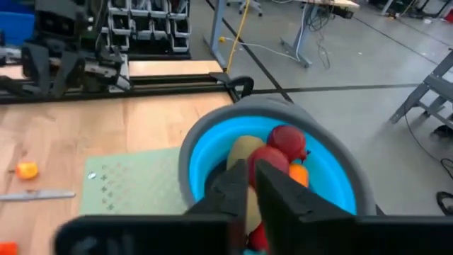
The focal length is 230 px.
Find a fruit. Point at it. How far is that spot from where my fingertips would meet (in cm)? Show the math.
Where the fingertips would meet: at (249, 168), depth ≈ 10.9 cm
Fruit: at (287, 137), depth ≈ 28.0 cm
Ahead = object depth − fingertip depth = 28.0 − 10.9 = 17.1 cm
Right of the fingertips ≈ 6.2 cm
Down from the fingertips ≈ -0.8 cm
Distance = √(ahead² + right² + down²) = √(17.1² + 6.2² + (-0.8)²) = 18.2 cm
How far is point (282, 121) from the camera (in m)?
0.310
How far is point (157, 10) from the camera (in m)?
1.975
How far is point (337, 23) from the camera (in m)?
4.680
